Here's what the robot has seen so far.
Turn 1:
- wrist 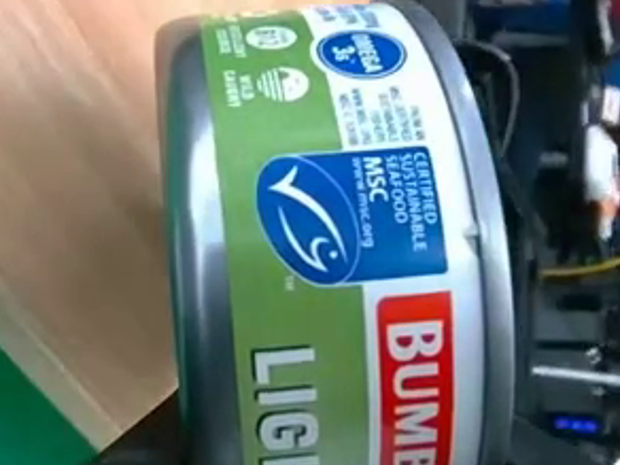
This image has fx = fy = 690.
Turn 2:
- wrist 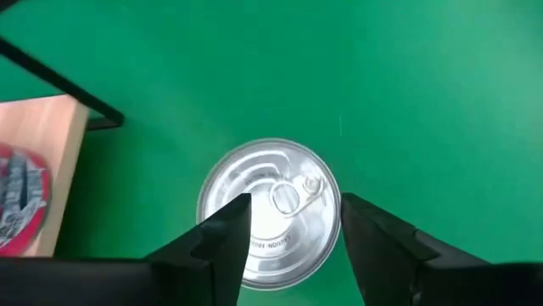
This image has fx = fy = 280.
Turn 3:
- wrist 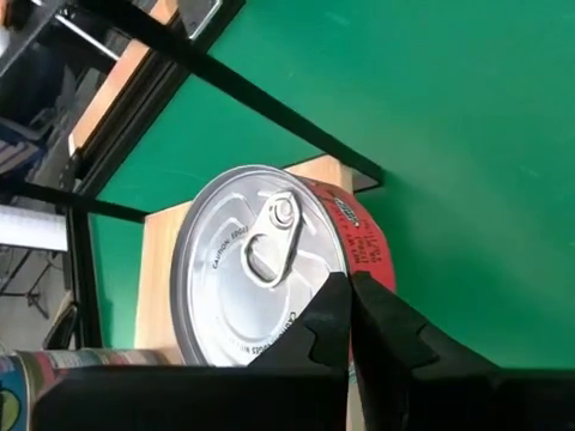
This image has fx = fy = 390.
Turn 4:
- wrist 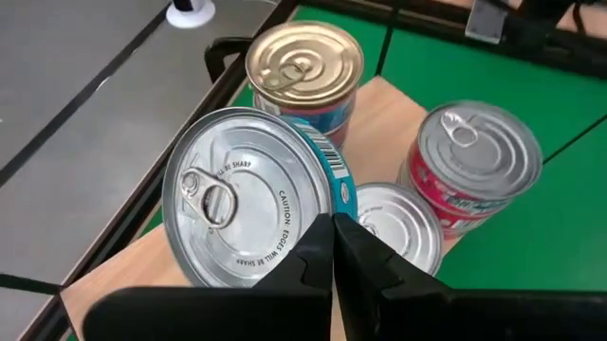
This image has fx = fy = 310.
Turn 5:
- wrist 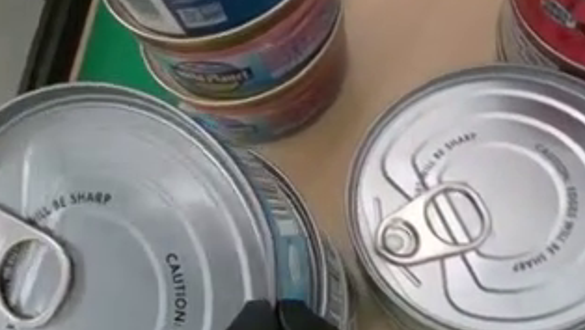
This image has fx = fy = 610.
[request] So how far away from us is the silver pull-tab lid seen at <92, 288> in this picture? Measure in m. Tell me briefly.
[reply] Depth: 0.12 m.
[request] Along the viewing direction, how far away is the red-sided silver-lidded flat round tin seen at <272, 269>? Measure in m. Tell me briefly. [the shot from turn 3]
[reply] 0.13 m, roughly.
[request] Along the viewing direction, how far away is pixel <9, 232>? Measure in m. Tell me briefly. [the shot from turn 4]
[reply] 1.25 m, roughly.
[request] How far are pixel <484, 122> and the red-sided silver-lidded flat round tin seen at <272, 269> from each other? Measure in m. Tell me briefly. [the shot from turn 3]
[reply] 0.15 m
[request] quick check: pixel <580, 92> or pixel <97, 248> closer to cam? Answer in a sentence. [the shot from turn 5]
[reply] Pretty sure it's pixel <97, 248>.
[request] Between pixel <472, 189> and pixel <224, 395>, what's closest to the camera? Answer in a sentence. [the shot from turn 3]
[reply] Pixel <224, 395> is closest.
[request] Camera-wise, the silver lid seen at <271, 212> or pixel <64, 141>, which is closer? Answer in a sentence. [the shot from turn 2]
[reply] The silver lid seen at <271, 212> is in front.
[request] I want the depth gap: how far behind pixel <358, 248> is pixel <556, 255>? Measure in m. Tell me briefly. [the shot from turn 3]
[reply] 0.05 m.
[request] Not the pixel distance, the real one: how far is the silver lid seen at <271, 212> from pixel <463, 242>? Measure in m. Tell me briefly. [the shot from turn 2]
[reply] roughly 0.11 m
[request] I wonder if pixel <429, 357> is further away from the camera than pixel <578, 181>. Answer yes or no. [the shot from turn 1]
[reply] No.
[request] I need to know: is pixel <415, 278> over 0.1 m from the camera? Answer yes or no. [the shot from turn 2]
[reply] No.
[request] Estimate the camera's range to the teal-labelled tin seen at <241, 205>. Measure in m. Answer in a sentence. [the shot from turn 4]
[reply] The teal-labelled tin seen at <241, 205> sits about 0.13 m away.
